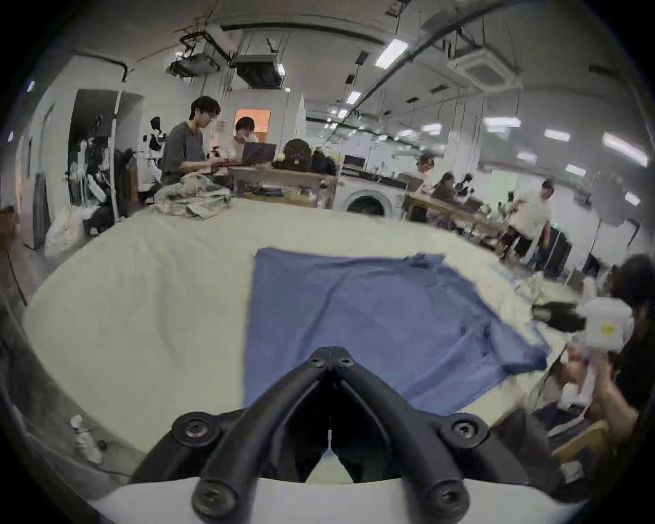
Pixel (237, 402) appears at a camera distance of 17.5 cm.
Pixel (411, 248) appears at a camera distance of 74.8 cm.
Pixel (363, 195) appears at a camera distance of 149.0 cm.
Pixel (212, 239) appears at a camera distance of 49.6 cm.
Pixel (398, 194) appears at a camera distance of 150.5 cm.
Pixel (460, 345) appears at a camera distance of 29.8 cm.
